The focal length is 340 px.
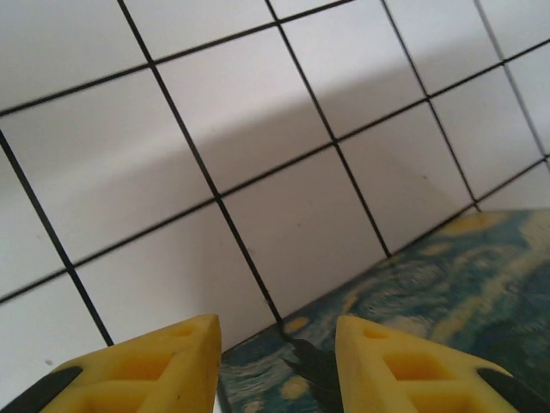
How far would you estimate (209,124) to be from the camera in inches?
9.25

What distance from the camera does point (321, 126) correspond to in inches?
10.20

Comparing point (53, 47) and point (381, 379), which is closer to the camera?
point (381, 379)

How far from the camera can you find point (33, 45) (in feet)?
0.682

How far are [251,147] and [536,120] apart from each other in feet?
0.935

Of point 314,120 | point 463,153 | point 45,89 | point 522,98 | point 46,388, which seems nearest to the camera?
point 46,388

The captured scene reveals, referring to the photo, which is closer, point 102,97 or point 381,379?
point 381,379

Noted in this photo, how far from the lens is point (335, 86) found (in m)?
0.265

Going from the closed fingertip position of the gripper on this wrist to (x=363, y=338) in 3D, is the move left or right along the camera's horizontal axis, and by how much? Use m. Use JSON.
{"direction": "right", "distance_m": 0.019}

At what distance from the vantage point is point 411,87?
28.6cm

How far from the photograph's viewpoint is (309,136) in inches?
10.06

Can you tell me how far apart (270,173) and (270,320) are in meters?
0.103

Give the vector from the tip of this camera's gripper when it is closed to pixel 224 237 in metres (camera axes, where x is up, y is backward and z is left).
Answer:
(0.015, -0.138, 0.035)

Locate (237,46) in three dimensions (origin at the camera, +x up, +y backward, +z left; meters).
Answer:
(0.118, -0.245, 0.026)

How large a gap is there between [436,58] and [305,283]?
22.6 cm

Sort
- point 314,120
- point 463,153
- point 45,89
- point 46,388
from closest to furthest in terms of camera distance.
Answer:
1. point 46,388
2. point 45,89
3. point 314,120
4. point 463,153

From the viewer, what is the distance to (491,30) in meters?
0.318

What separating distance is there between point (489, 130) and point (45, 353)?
1.251 feet

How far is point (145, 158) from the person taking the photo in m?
0.221

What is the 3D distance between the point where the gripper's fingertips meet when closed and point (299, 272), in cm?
15.3

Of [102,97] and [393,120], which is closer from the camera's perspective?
[102,97]

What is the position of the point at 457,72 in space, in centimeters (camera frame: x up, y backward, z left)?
(12.1, -30.1, -16.5)

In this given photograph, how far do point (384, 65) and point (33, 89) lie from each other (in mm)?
254

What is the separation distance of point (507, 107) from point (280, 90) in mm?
223

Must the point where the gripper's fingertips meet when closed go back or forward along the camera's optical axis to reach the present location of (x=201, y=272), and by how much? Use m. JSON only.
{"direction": "forward", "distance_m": 0.132}

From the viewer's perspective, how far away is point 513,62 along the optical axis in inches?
12.68

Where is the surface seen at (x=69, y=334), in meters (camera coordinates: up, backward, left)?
(-0.075, -0.201, 0.122)
